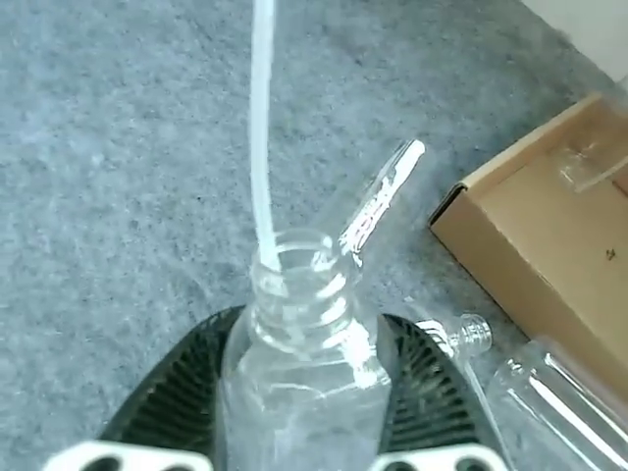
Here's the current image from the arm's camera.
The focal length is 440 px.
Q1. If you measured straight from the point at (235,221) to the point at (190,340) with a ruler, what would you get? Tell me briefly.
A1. Best guess: 13.2cm.

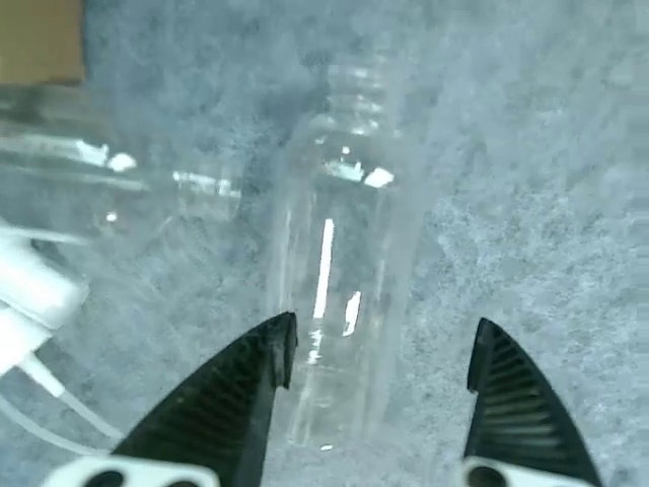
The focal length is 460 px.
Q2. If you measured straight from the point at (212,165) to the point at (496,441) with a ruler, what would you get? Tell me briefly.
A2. Best guess: 10.9cm.

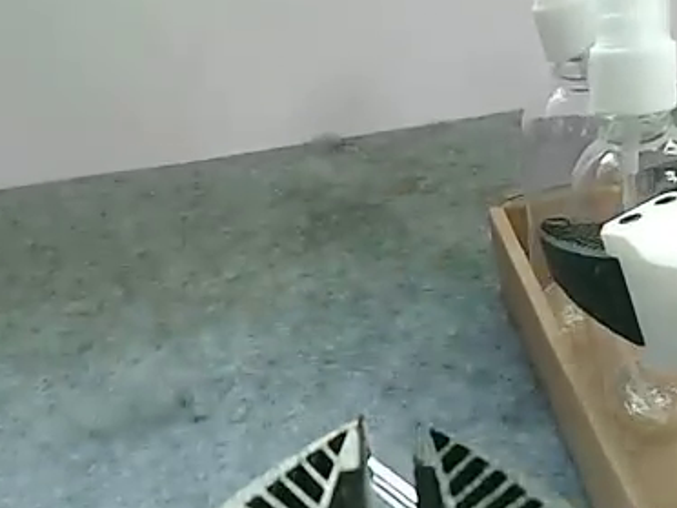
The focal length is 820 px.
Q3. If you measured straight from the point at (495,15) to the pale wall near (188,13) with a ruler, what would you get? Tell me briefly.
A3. Best guess: 15.7cm.

